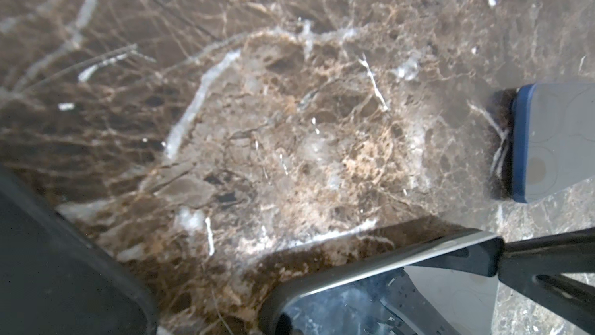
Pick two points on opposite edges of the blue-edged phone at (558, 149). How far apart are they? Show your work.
Actual size ≈ 7.0 cm
Endpoints: (558, 190), (560, 82)
Apparent size = √((560 - 558)² + (190 - 82)²) = 108 px
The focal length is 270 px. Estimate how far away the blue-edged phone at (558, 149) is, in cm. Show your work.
Distance from the camera = focal length · actual size / apparent size = 270 · 7.0 / 108 = 17.5 cm
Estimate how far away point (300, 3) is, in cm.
10.0
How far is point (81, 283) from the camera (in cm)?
7.5
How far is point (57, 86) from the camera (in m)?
0.07
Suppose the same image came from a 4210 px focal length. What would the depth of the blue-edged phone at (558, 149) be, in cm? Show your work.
Distance from the camera = focal length · actual size / apparent size = 4210 · 7.0 / 108 = 272.9 cm
